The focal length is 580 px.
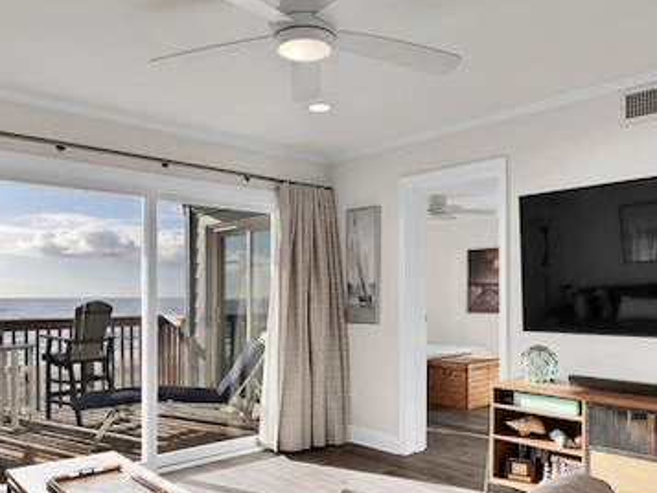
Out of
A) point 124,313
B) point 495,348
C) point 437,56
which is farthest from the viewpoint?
point 495,348

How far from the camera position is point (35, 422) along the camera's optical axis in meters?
3.62

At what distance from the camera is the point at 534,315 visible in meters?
3.68

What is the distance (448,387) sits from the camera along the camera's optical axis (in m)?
6.04

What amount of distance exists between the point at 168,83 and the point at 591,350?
293 cm

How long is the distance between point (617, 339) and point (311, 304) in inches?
87.5

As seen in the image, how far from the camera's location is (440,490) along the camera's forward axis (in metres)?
3.63

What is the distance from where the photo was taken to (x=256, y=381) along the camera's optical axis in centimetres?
471

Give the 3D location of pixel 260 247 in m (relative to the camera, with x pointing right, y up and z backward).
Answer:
(-0.57, -0.01, -4.74)

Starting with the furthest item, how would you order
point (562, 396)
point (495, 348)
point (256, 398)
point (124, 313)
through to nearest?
point (495, 348)
point (256, 398)
point (124, 313)
point (562, 396)

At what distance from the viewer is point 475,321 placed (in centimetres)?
761

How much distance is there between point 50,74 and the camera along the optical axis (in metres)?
3.15

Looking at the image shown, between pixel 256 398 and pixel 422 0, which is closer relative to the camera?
pixel 422 0

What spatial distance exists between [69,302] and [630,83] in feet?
11.8

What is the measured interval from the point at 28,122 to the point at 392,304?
2870 mm

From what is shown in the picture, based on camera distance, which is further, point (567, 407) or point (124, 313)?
point (124, 313)

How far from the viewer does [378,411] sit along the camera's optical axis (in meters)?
4.67

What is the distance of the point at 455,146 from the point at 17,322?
319 centimetres

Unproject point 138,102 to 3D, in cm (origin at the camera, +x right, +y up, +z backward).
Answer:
(-119, 90, -363)

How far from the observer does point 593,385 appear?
318 centimetres

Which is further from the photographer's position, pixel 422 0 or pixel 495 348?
pixel 495 348

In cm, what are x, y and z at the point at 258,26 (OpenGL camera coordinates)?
(-32, 98, -267)

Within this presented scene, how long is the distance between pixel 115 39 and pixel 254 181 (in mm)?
1952
